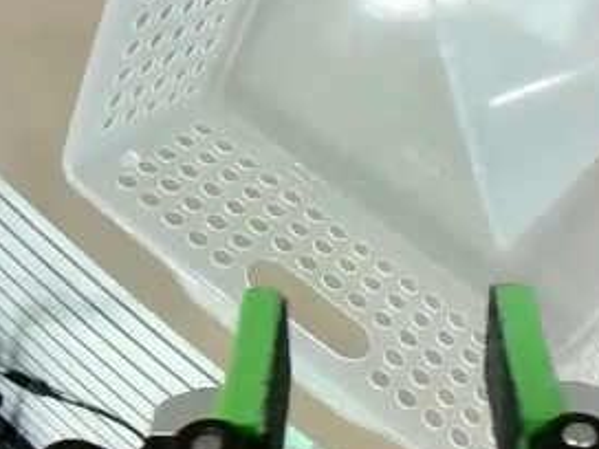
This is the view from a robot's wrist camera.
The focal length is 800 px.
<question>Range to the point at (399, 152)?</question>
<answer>30.8cm.</answer>
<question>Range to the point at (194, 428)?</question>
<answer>10.9cm.</answer>
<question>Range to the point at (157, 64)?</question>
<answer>29.0cm.</answer>
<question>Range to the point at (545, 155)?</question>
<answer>27.8cm.</answer>
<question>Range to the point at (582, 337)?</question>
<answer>30.3cm.</answer>
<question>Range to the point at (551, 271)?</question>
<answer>29.7cm.</answer>
